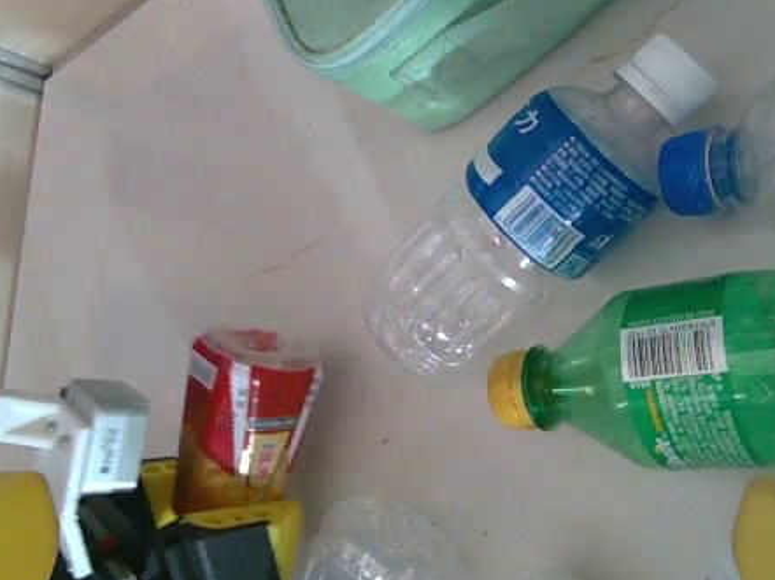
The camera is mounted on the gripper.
To place the blue label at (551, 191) at the green bottle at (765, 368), the robot would have to move it horizontally to the right in the image.
In the image, the blue label is, relative to the blue cap at (682, 158), on the left.
Along the image's vertical axis, the green bottle is displaced from the blue label in this direction: down.
Vertical direction of the blue cap at (682, 158) from the green bottle in the frame: up
